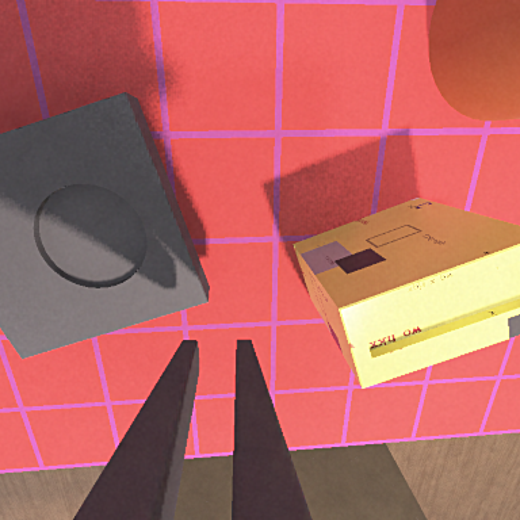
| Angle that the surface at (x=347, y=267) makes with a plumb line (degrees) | 0 |
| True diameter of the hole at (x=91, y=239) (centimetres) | 4.5 |
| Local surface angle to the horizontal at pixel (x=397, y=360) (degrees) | 0 |
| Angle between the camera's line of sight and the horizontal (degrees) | 68 |
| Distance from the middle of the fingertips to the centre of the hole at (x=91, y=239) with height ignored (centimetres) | 6.1 |
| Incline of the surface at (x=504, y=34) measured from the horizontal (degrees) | 90 |
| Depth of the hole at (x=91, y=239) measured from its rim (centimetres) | 0.4 |
